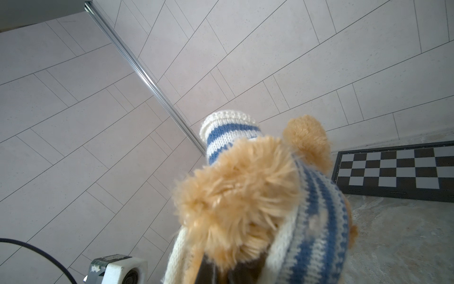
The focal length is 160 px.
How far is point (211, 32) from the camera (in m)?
0.527
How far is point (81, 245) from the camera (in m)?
0.526
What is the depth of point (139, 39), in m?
0.671
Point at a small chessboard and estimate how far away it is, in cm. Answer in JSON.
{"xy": [402, 175], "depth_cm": 35.2}
